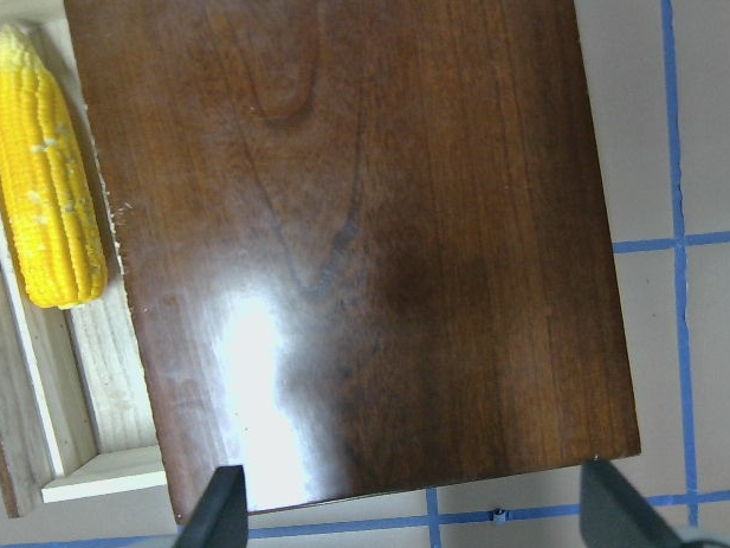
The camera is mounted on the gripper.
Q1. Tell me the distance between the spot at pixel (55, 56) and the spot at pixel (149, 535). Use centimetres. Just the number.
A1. 43.0

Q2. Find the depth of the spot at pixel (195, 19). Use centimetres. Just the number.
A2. 27.8

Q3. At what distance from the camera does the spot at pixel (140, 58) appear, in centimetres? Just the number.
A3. 28.1

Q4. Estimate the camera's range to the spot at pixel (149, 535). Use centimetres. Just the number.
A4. 52.7

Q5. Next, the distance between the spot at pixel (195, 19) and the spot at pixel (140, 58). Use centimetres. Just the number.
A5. 3.5

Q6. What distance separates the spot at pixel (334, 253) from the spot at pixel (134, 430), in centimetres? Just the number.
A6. 23.7

